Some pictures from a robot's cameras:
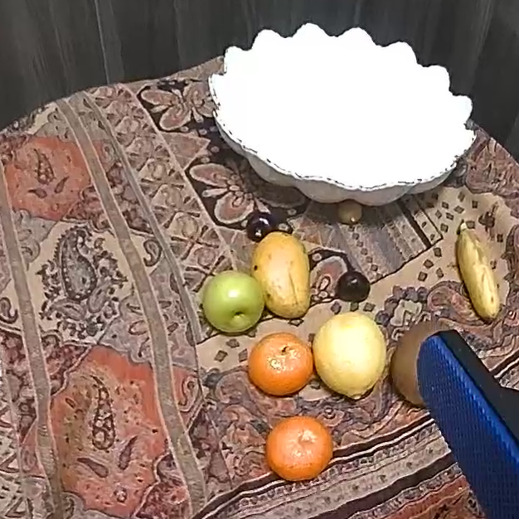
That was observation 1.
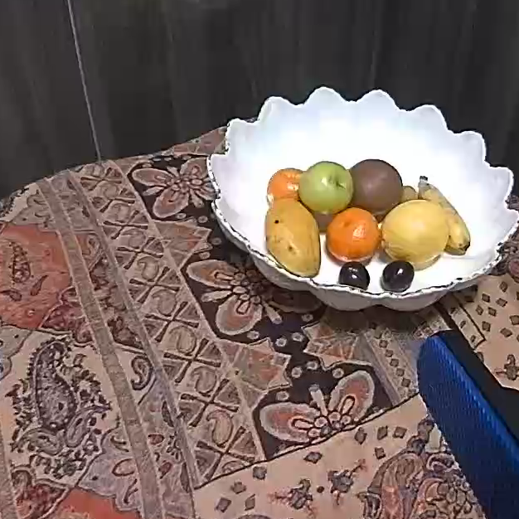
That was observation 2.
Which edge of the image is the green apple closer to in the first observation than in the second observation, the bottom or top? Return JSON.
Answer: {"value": "bottom"}
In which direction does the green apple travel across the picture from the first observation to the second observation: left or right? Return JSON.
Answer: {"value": "right"}
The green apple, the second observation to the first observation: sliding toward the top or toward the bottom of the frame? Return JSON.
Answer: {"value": "toward the bottom"}
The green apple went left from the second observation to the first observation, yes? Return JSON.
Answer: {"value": "yes"}
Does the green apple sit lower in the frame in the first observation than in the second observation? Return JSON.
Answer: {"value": "yes"}
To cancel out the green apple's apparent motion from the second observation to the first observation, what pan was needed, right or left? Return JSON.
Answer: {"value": "left"}
